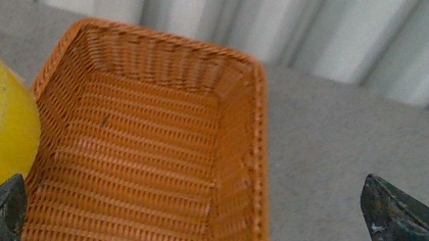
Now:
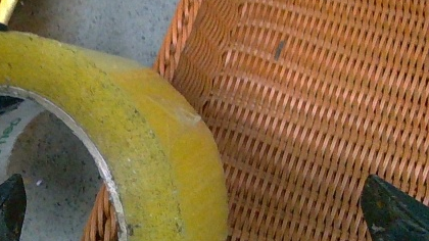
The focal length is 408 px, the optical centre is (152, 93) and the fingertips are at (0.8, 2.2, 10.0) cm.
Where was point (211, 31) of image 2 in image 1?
[57, 105]
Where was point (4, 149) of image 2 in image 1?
out of view
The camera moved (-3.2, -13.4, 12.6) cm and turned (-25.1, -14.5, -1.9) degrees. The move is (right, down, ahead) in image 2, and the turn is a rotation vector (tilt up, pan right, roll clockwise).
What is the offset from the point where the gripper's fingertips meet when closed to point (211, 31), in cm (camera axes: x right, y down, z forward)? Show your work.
Match in image 1: (57, 105)
Lens distortion: small
Without the rotation = (57, 105) rotated by (25.1, 14.5, 1.9) degrees = (163, -84)
Shift in y = -84 - 31 = -115 px
Pixels from centre = -84 - 93 = -177 px
Depth = (focal length * move down - pixels from centre * move ahead) / shift = (408 * (-13.4) - (-177) * 12.6) / (-115) = (-5467.2 - (-2230.2)) / (-115) = -3237 / (-115) = 28.1 cm
Right of the camera = (x - centre x) * depth / focal length = (211 - 152) * 28.1 / 408 = 4.1 cm
Down from the camera = (y - centre y) * depth / focal length = (31 - 93) * 28.1 / 408 = -4.3 cm
From the fingertips = (right, down, depth) - fingertips = (4.1, -4.3, 28.1) - (0.8, 2.2, 10.0) = (3.3, -6.5, 18.1) cm
Between the fingers? no
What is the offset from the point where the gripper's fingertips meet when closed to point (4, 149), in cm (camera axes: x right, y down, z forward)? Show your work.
Match in image 1: out of view, so can't triangulate
Depth by eye ~ 16.8 cm
Right of the camera = (x - centre x) * depth / focal length = (4 - 152) * 16.8 / 408 = -6.1 cm
Down from the camera = (y - centre y) * depth / focal length = (149 - 93) * 16.8 / 408 = 2.3 cm
From the fingertips = (right, down, depth) - fingertips = (-6.1, 2.3, 16.8) - (0.8, 2.2, 10.0) = (-6.9, 0.1, 6.8) cm
Between the fingers? no
